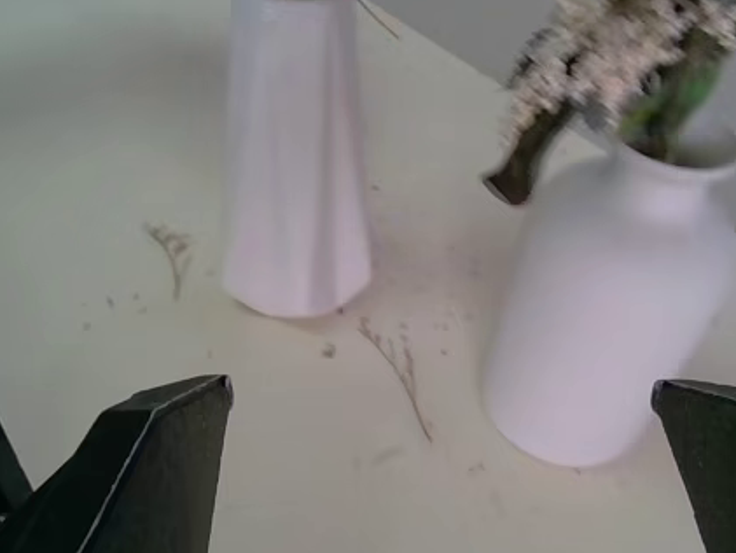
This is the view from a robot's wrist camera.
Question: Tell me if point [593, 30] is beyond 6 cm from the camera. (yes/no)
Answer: Yes.

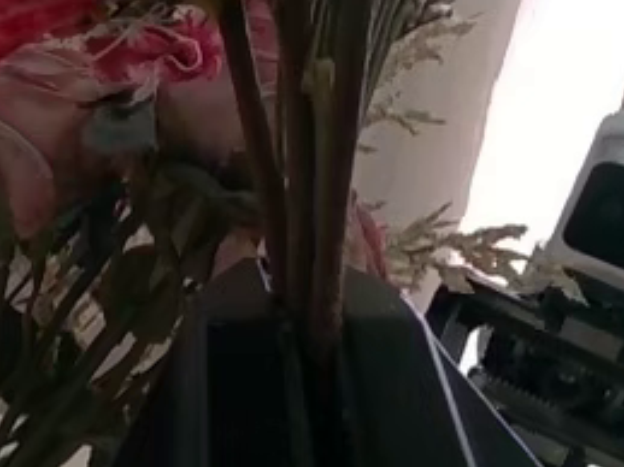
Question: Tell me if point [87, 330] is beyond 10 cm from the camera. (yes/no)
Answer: Yes.

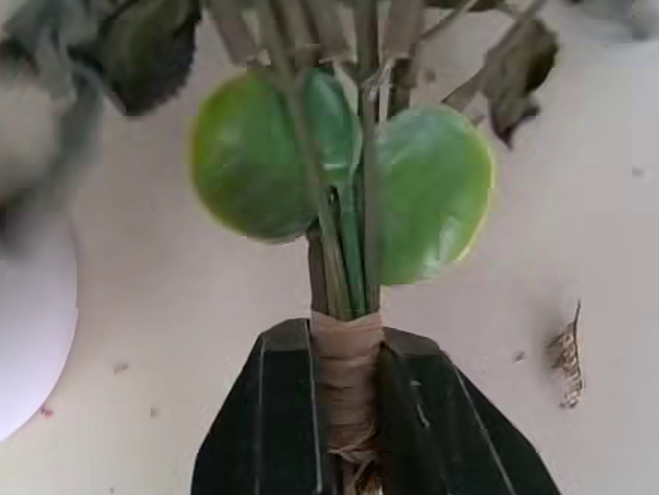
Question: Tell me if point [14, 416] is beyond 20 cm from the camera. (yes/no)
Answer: No.

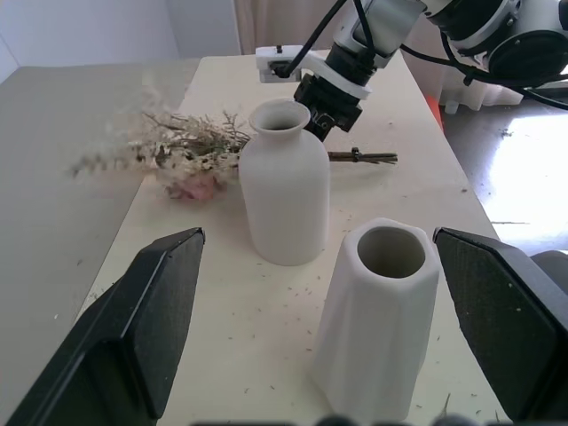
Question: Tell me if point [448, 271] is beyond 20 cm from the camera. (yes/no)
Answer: No.

